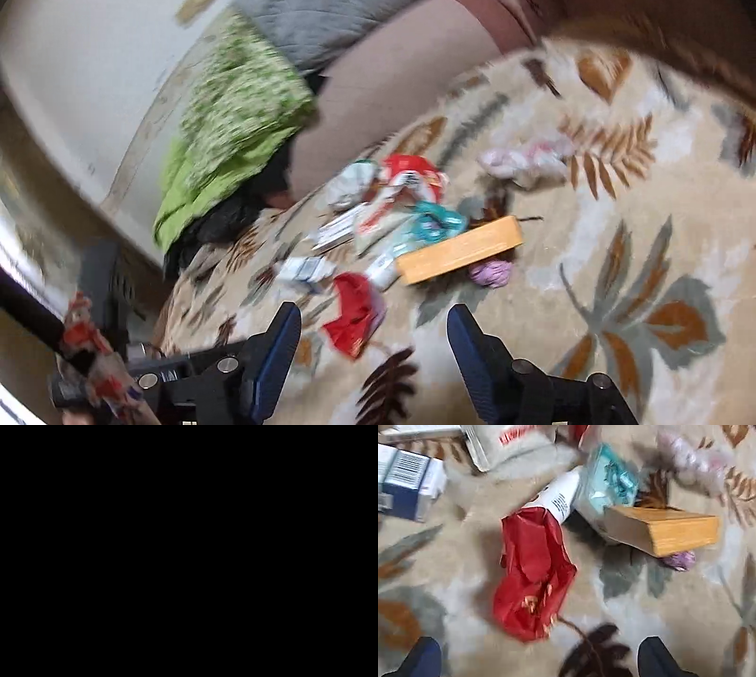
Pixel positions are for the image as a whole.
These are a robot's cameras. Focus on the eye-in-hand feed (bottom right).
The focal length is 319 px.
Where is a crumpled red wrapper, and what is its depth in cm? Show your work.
Pixel: (534, 575)
Opposite edges: (502, 550), (568, 557)
Span in the image = √((568 - 502)² + (557 - 550)²) = 66 px
Real span ≈ 4.4 cm
Depth = focal length · real span / span in the image = 319 · 4.4 / 66 = 21.3 cm
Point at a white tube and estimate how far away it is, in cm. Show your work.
Pixel: (559, 494)
Opposite edges: (548, 484), (571, 509)
Span in the image = √((571 - 548)² + (509 - 484)²) = 34 px
Real span ≈ 2.7 cm
Depth = focal length · real span / span in the image = 319 · 2.7 / 34 = 25.3 cm
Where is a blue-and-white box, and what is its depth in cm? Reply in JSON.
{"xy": [384, 476], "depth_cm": 19.2}
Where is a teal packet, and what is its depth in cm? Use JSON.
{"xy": [608, 482], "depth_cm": 24.7}
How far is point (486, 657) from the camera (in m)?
0.195
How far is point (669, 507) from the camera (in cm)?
29.7
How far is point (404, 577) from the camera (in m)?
0.204
